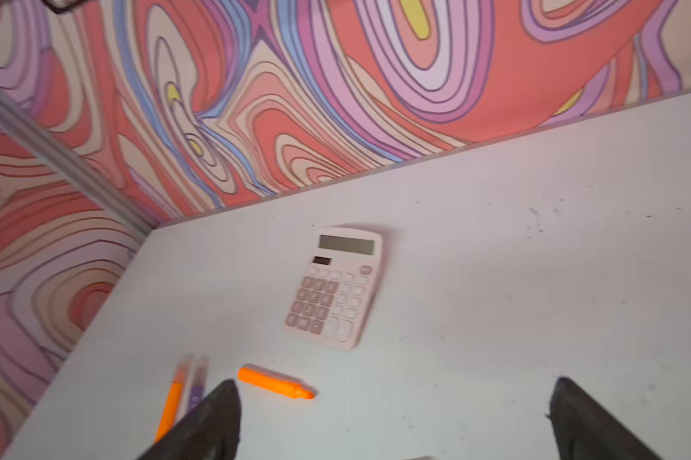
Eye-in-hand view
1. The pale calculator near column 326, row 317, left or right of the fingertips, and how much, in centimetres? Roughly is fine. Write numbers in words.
Eight centimetres left
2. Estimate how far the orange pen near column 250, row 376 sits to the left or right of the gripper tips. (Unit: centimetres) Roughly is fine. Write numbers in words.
Seventeen centimetres left
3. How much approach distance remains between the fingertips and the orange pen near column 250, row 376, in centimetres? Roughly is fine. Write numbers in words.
Twenty-two centimetres
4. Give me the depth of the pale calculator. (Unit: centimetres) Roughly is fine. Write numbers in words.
Forty-two centimetres
